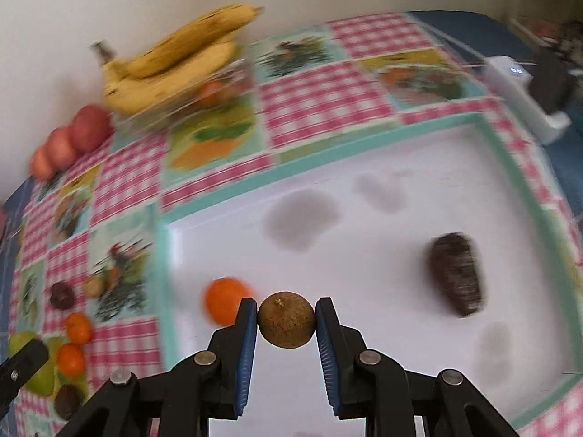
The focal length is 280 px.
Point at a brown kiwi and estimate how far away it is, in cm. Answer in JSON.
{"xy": [285, 316], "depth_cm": 11.1}
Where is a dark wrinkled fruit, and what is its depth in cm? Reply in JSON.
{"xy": [453, 263], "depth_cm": 14.3}
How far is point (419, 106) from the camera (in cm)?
22.2
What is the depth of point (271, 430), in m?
0.163
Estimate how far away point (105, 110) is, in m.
0.358
